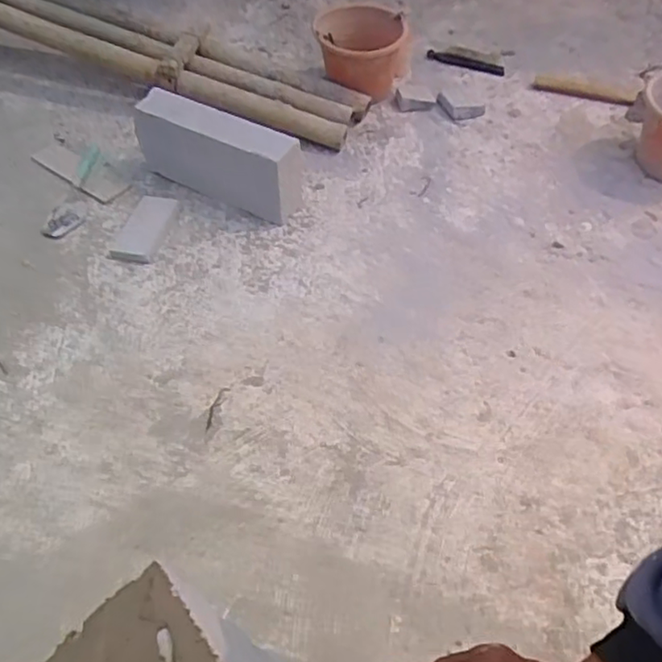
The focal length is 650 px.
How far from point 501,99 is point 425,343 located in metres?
1.018

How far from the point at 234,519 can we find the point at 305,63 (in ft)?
5.610

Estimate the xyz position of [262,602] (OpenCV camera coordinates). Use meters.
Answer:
(-0.119, 0.467, 1.111)

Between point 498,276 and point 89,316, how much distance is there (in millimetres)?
994

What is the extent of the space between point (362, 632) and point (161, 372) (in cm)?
69.3

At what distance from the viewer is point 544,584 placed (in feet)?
3.636

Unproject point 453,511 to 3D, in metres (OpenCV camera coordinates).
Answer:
(0.226, 0.334, 1.194)

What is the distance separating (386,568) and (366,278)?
27.86 inches

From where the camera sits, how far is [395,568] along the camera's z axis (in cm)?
113.4

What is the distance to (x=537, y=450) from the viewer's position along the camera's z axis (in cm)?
127.1

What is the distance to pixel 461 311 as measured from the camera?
1.516 metres

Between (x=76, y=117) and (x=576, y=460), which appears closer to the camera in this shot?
(x=576, y=460)

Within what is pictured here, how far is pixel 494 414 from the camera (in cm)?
132.4

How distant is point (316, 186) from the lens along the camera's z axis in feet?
5.980

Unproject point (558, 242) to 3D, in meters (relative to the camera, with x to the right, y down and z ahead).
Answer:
(0.574, -0.225, 1.629)

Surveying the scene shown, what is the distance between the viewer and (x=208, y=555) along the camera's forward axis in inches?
46.03

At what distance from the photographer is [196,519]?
1.211m

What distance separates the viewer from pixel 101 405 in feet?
4.576

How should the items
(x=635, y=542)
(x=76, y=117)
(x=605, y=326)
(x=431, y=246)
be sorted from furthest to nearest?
1. (x=76, y=117)
2. (x=431, y=246)
3. (x=605, y=326)
4. (x=635, y=542)

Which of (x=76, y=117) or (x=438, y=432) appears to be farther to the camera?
(x=76, y=117)

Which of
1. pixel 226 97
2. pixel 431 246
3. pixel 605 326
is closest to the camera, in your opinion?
pixel 605 326

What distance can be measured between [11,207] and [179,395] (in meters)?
0.897

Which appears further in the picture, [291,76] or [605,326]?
[291,76]
